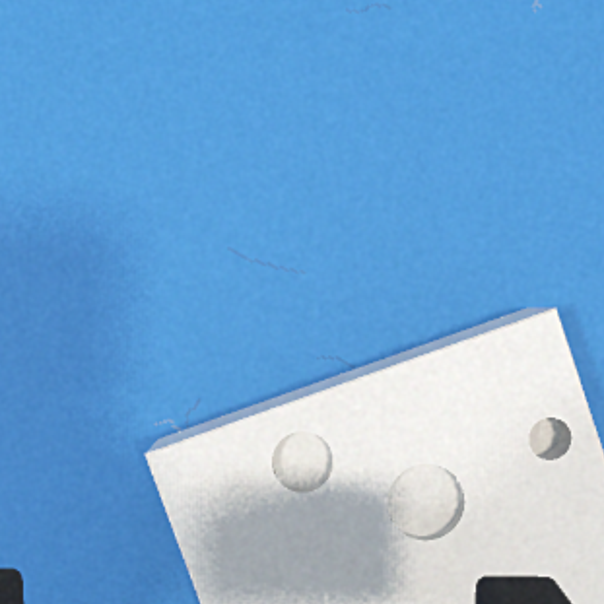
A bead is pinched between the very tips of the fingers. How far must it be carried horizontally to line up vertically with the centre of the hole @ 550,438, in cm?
about 6.6 centimetres
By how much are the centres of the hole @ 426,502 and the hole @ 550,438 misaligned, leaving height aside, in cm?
about 3.1 centimetres
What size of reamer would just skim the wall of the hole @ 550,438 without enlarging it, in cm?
about 1.0 centimetres
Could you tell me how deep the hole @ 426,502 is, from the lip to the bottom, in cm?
about 0.3 centimetres
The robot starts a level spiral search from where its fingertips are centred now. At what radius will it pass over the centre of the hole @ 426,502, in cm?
about 3.7 centimetres
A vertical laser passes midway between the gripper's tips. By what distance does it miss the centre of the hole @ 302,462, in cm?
about 1.6 centimetres
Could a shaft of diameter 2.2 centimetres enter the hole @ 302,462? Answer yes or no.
no
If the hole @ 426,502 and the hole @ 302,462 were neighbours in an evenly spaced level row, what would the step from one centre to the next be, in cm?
about 2.9 centimetres
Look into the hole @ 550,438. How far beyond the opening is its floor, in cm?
about 0.6 centimetres
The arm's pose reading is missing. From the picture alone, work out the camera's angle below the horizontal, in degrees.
about 88 deg
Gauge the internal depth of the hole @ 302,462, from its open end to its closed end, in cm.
about 0.4 centimetres
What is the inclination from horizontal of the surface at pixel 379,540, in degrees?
about 0 deg
